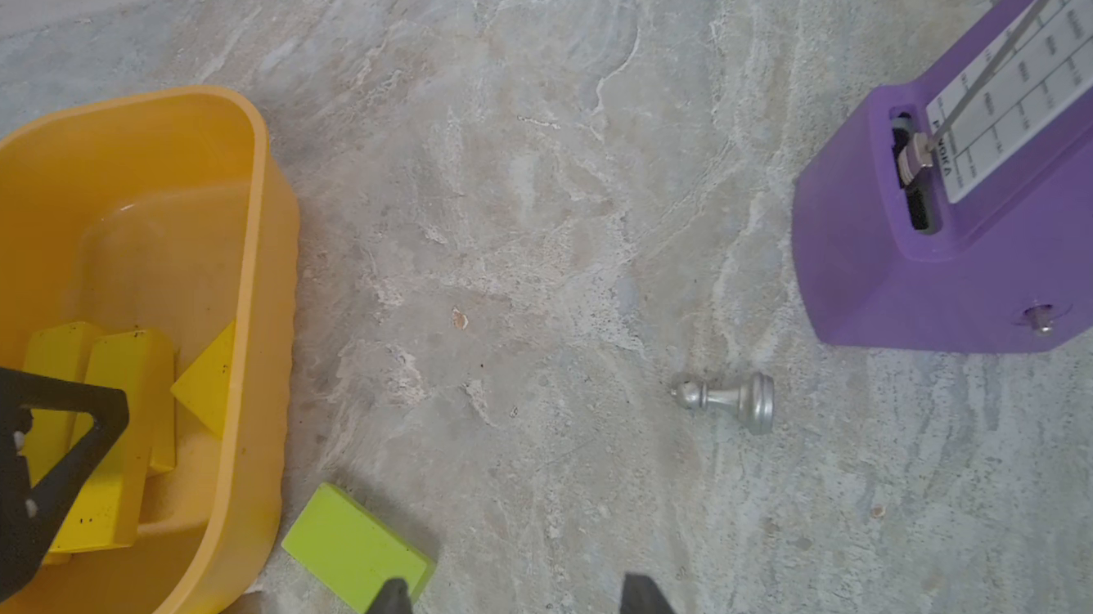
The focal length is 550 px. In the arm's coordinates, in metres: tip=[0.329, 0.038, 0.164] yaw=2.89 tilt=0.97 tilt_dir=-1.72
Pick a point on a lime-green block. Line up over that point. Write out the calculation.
Lime-green block: at (356, 546)
Spot straight below the gripper: (572, 603)
Offset right in the image ≈ -0.090 m
Offset up in the image ≈ 0.019 m
Image right, in the arm's axes = (cos(yaw), sin(yaw)) = (cos(2.89), sin(2.89)) = (-0.969, 0.249)
Image up, in the arm's axes = (-sin(yaw), cos(yaw)) = (-0.249, -0.969)
Move = offset right × image right + offset up × image up = -0.090 × (-0.969, 0.249) + 0.019 × (-0.249, -0.969) = (0.082, -0.041) m
Target = tip + move = (0.329, 0.038) + (0.082, -0.041) = (0.411, -0.003) m
Distance to move = √(0.082² + (-0.041)²) = 0.092 m
Lined up already (within 0.02 m)? 0.092 ≥ 0.02, so no
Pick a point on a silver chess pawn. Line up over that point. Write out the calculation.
Silver chess pawn: at (729, 398)
Spot straight below the gripper: (572, 603)
Offset right in the image ≈ 0.072 m
Offset up in the image ≈ 0.074 m
Image right, in the arm's axes = (cos(yaw), sin(yaw)) = (cos(2.89), sin(2.89)) = (-0.969, 0.249)
Image up, in the arm's axes = (-sin(yaw), cos(yaw)) = (-0.249, -0.969)
Move = offset right × image right + offset up × image up = 0.072 × (-0.969, 0.249) + 0.074 × (-0.249, -0.969) = (-0.088, -0.054) m
Target = tip + move = (0.329, 0.038) + (-0.088, -0.054) = (0.241, -0.016) m
Distance to move = √((-0.088)² + (-0.054)²) = 0.103 m
Lined up already (within 0.02 m)? 0.103 ≥ 0.02, so no
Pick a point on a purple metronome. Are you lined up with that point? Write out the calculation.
Purple metronome: at (1027, 192)
Spot straight below the gripper: (572, 603)
Offset right in the image ≈ 0.153 m
Offset up in the image ≈ 0.107 m
Image right, in the arm's axes = (cos(yaw), sin(yaw)) = (cos(2.89), sin(2.89)) = (-0.969, 0.249)
Image up, in the arm's axes = (-sin(yaw), cos(yaw)) = (-0.249, -0.969)
Move = offset right × image right + offset up × image up = 0.153 × (-0.969, 0.249) + 0.107 × (-0.249, -0.969) = (-0.175, -0.066) m
Target = tip + move = (0.329, 0.038) + (-0.175, -0.066) = (0.154, -0.028) m
Distance to move = √((-0.175)² + (-0.066)²) = 0.187 m
Lined up (within 0.02 m)? 0.187 ≥ 0.02, so no
